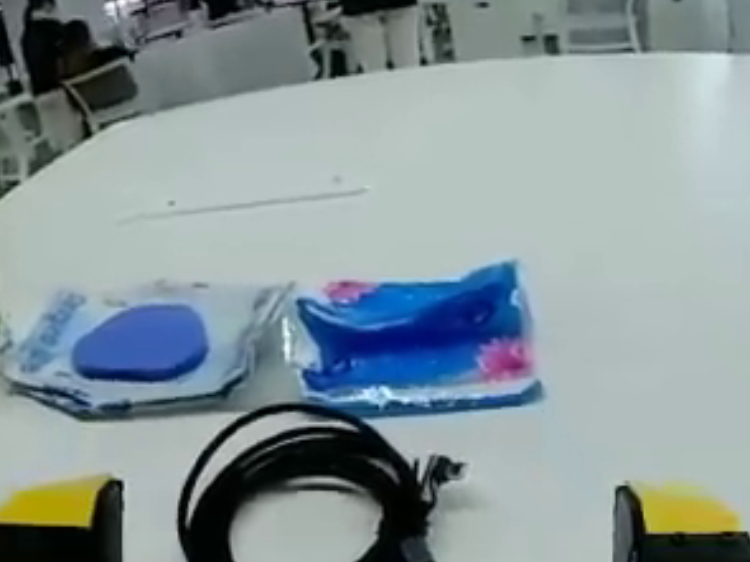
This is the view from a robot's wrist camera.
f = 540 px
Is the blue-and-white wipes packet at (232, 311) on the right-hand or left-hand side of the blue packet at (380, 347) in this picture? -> left
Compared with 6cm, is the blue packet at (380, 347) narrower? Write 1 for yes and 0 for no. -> 0
